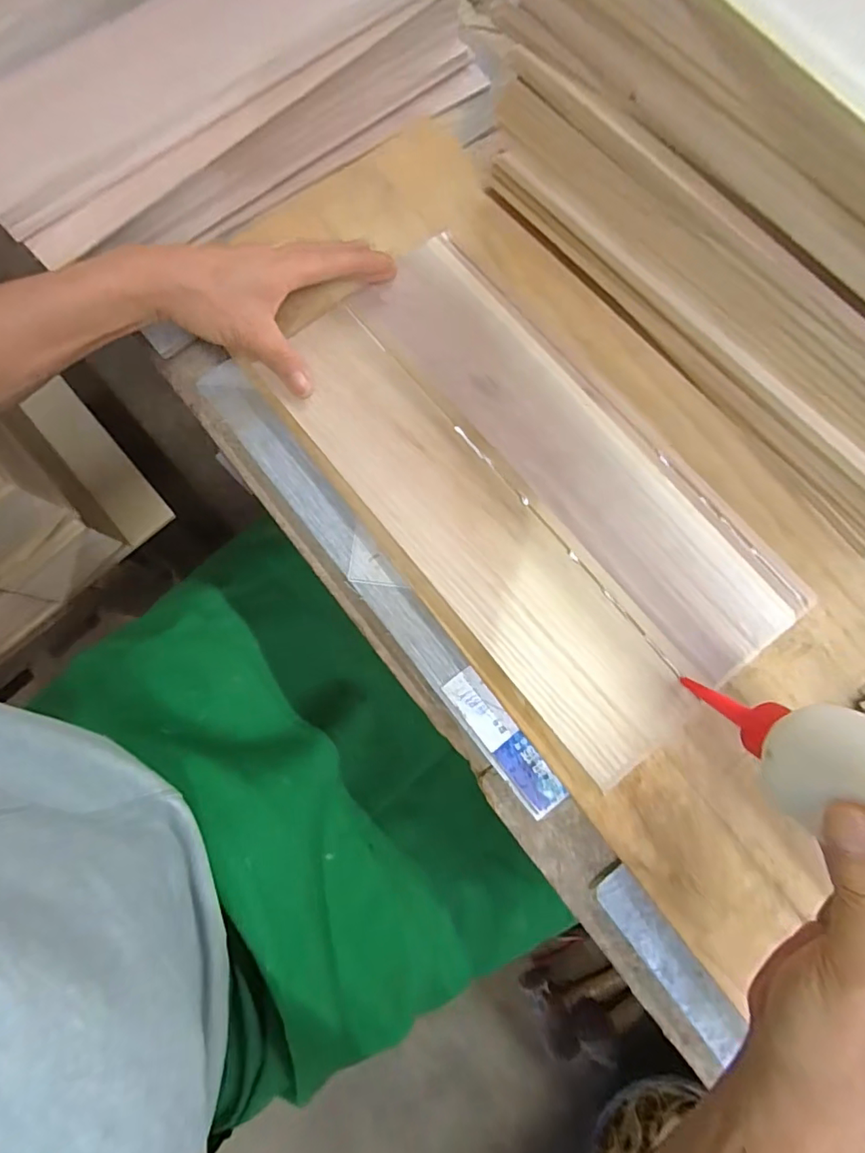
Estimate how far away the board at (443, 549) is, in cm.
36.2
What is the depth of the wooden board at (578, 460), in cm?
37.0
